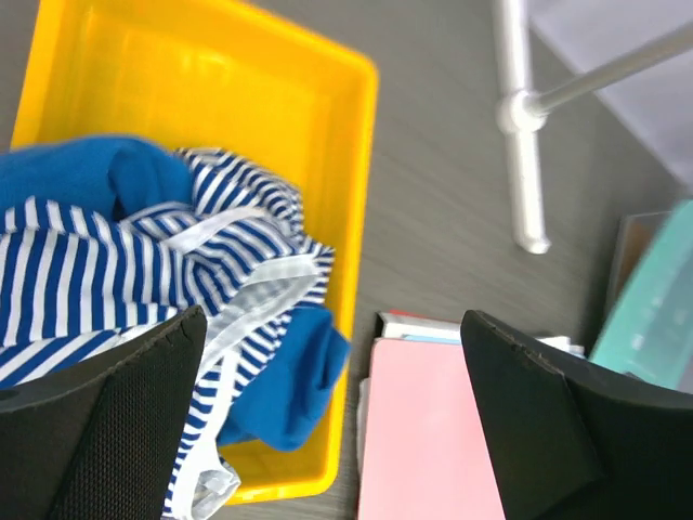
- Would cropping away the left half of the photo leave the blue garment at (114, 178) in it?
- no
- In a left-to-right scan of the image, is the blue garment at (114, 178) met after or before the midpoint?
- before
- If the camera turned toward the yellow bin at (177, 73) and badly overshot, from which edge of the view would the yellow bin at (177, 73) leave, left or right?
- right
